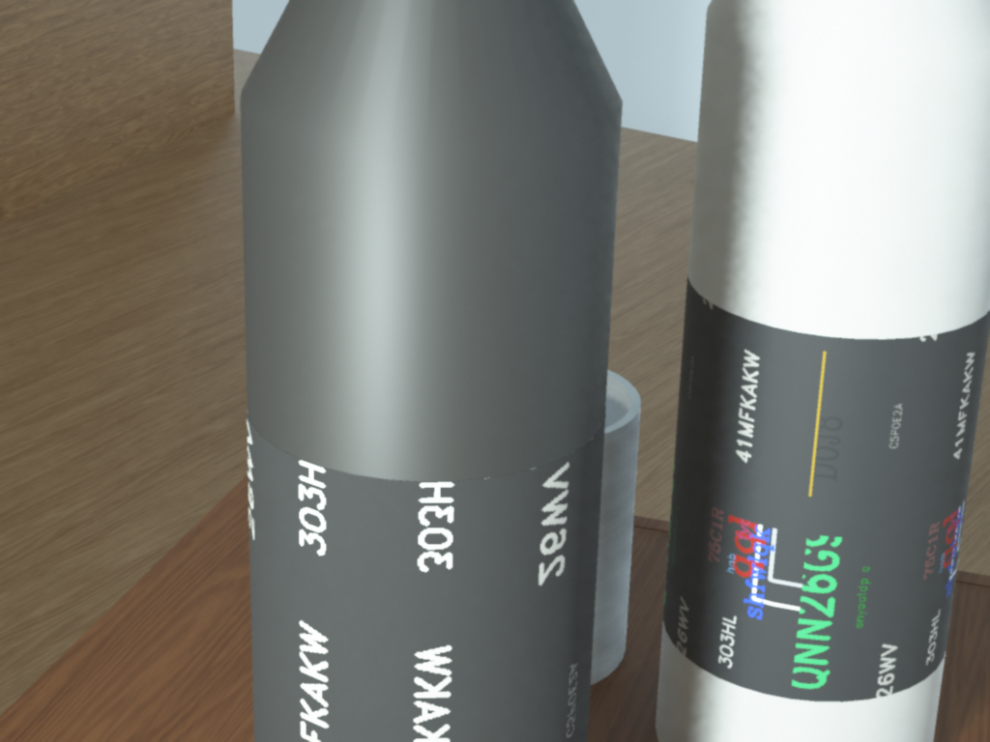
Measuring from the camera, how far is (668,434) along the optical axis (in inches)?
145.47

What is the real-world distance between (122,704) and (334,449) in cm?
22.8

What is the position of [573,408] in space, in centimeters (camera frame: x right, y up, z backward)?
(1.8, -0.9, -45.4)

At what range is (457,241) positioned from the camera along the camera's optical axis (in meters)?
0.42

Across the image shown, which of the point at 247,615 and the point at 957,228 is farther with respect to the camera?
the point at 247,615

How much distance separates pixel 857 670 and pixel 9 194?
14.266ft

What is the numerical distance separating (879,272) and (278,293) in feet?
0.57

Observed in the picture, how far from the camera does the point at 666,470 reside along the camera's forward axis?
139.82 inches

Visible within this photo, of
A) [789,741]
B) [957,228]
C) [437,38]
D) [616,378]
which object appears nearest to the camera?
[437,38]

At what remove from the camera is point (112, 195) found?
492.4cm

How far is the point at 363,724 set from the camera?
0.47 metres

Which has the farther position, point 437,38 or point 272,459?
point 272,459

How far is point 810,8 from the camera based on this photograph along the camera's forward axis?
0.51 m

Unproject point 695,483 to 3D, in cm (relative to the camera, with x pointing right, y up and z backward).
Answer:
(5.9, -3.3, -57.5)

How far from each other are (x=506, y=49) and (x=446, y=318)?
0.06m

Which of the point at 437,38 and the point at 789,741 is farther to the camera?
the point at 789,741

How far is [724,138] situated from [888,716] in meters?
0.18

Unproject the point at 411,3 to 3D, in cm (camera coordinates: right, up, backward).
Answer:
(-1.8, 7.8, -41.5)

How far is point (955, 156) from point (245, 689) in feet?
0.95

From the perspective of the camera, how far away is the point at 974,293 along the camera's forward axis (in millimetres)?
539

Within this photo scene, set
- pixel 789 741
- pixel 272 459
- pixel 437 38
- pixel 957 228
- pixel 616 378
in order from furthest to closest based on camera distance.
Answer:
pixel 616 378 → pixel 789 741 → pixel 957 228 → pixel 272 459 → pixel 437 38

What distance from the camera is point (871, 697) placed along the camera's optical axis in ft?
1.89

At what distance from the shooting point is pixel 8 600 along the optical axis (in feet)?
10.01
